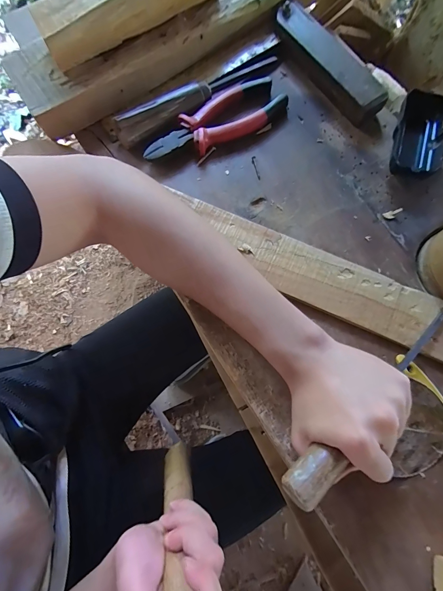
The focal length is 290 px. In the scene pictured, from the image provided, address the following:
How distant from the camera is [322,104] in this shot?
0.38 metres

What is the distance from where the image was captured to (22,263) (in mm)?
235

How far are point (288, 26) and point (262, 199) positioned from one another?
241mm

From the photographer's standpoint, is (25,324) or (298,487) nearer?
(298,487)

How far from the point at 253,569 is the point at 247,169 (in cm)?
111.1

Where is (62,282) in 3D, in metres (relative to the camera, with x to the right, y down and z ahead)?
(-0.620, -0.048, 1.145)

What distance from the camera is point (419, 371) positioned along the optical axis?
0.28 m

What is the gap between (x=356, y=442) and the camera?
201 mm

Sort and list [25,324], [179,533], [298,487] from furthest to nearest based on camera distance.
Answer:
1. [25,324]
2. [179,533]
3. [298,487]

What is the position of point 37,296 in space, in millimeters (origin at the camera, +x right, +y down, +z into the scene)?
(-706, 8, 1125)

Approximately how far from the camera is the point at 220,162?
1.173 feet

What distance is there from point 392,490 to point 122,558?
0.802 feet

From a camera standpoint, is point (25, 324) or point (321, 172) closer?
point (321, 172)

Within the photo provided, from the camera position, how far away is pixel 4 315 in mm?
1119

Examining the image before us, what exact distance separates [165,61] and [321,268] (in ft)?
1.02

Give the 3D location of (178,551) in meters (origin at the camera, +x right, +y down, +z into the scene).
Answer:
(-0.035, 0.211, 0.233)

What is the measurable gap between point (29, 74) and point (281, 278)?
1.225 feet

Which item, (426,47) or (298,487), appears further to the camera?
(426,47)

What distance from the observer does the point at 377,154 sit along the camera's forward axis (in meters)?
0.36

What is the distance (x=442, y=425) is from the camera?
269 mm

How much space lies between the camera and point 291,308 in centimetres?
26.5

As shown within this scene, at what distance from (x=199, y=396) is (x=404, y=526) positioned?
2.578 feet

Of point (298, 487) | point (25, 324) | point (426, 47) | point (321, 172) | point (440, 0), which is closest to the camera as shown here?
point (298, 487)
